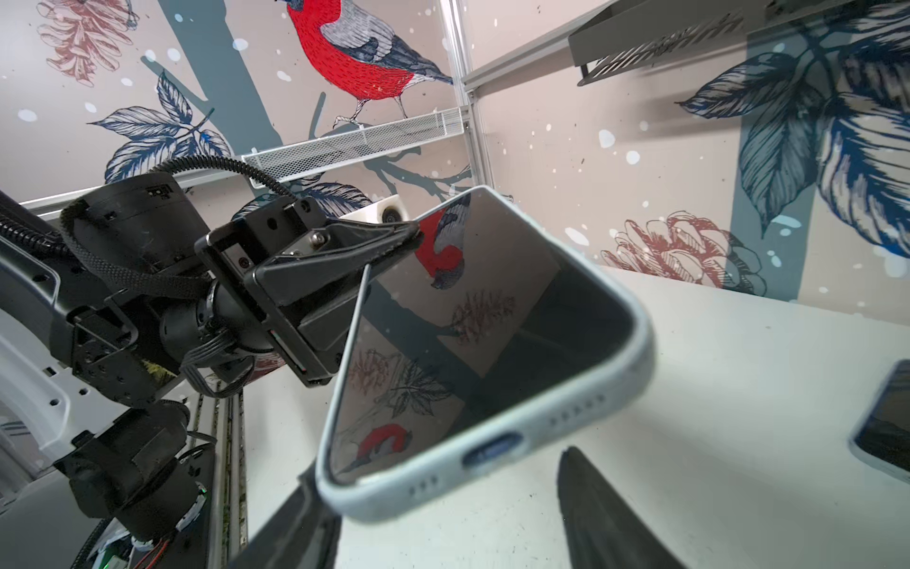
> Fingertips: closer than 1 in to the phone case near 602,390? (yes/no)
no
